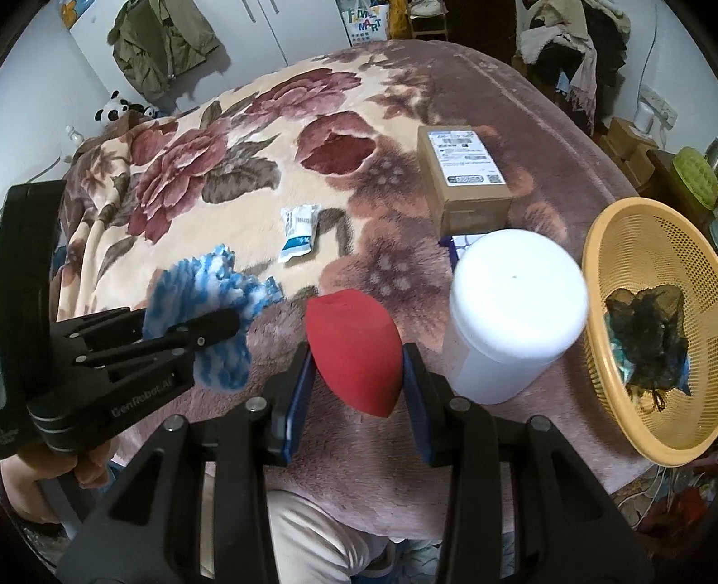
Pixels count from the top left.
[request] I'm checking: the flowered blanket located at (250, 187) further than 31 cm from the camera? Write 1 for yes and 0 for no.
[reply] 1
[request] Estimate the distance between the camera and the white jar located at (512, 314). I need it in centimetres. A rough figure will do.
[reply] Around 14 cm
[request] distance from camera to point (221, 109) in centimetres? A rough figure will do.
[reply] Around 83 cm
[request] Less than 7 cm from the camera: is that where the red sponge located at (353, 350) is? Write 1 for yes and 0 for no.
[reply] 0
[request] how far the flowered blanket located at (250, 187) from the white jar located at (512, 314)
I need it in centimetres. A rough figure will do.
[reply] Around 51 cm
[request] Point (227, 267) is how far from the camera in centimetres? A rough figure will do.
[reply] Around 16 cm
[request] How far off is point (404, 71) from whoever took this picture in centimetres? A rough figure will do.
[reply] Around 56 cm
